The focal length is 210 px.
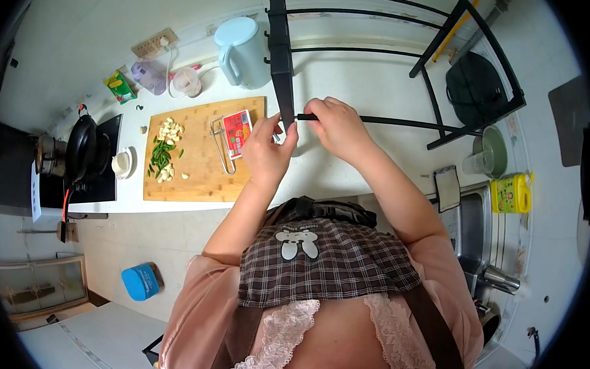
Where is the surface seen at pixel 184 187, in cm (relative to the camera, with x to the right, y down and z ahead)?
(-37.8, 1.3, 62.9)

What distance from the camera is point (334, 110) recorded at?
28.2 cm

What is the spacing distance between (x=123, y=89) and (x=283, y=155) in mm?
910

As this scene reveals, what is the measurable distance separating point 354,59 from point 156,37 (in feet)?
2.46

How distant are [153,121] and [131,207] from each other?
0.37 meters

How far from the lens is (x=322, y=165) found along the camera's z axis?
0.63 metres

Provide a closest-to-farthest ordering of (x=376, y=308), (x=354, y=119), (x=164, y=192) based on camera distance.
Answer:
(x=376, y=308) < (x=354, y=119) < (x=164, y=192)

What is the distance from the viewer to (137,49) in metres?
0.47

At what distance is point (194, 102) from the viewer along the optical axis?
656 mm

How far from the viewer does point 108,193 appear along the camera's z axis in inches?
25.31

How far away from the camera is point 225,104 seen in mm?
641

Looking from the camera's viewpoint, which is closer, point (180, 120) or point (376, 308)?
point (376, 308)

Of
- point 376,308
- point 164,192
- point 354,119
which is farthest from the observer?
point 164,192

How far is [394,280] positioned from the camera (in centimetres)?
21.5

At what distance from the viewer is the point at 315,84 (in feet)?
2.14

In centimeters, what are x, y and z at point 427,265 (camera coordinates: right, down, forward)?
(19.7, 12.3, 24.0)

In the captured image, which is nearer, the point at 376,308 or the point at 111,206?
the point at 376,308

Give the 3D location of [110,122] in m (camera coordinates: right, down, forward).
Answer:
(-0.867, -0.278, 0.635)

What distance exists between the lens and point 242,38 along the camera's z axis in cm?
43.6

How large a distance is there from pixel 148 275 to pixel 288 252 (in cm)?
151.1

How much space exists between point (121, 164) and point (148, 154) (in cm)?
15.1

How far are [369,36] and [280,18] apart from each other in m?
0.64
